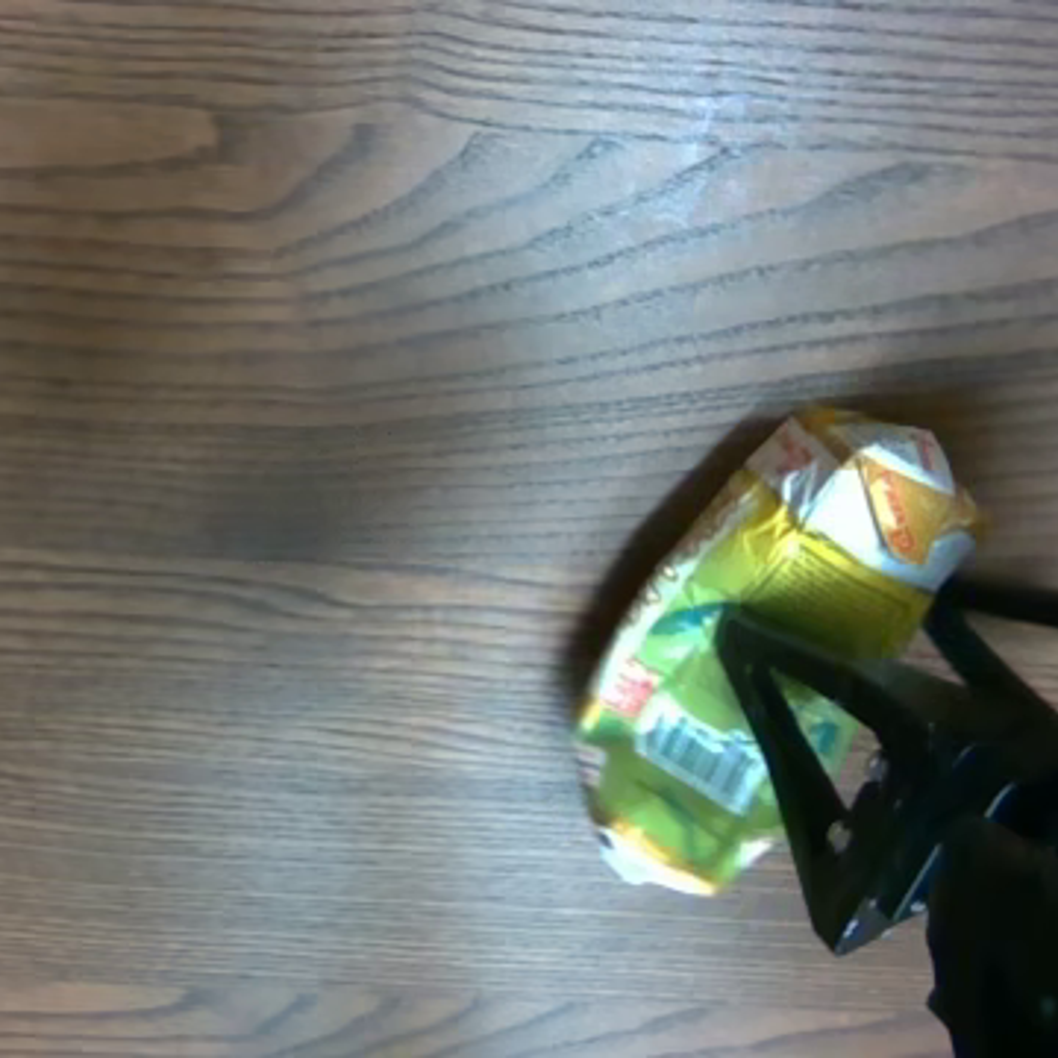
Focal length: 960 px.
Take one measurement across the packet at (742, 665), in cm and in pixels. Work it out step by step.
Physical size: about 14.2 cm
Edge pixels: (611, 862), (902, 427)
Apparent size = sqrt((902 - 611)^2 + (862 - 427)^2) = 523 px
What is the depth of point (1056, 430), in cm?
27.2
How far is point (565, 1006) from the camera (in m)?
0.342
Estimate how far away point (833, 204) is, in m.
0.252
